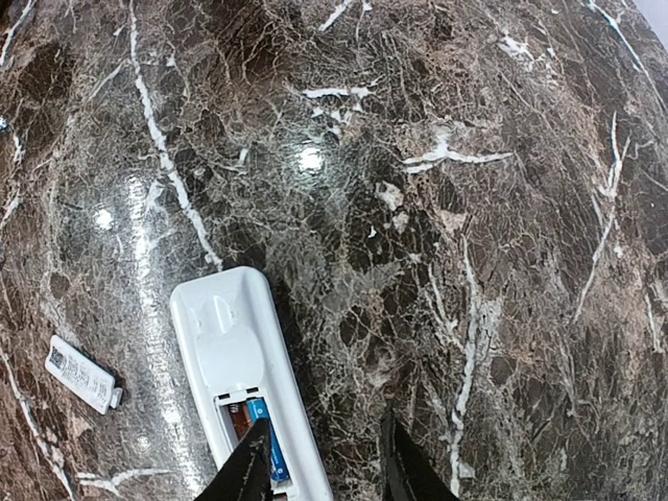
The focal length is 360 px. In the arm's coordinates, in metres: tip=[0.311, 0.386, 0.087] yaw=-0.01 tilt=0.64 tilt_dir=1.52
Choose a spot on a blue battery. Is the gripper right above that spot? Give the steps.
Blue battery: at (258, 409)
Where the gripper would land: (321, 386)
Error right in the picture ≈ -0.028 m
Error up in the picture ≈ -0.008 m
Picture right, in the arm's axes = (cos(yaw), sin(yaw)) = (cos(-0.01), sin(-0.01)) = (1.000, -0.010)
Picture up, in the arm's axes = (-sin(yaw), cos(yaw)) = (0.010, 1.000)
Move = error right × picture right + error up × picture up = -0.028 × (1.000, -0.010) + (-0.008) × (0.010, 1.000) = (-0.028, -0.008) m
New position = tip + move = (0.311, 0.386) + (-0.028, -0.008) = (0.283, 0.378) m
Length of the move = √((-0.028)² + (-0.008)²) = 0.029 m
Lined up (within 0.02 m)? 0.029 ≥ 0.02, so no
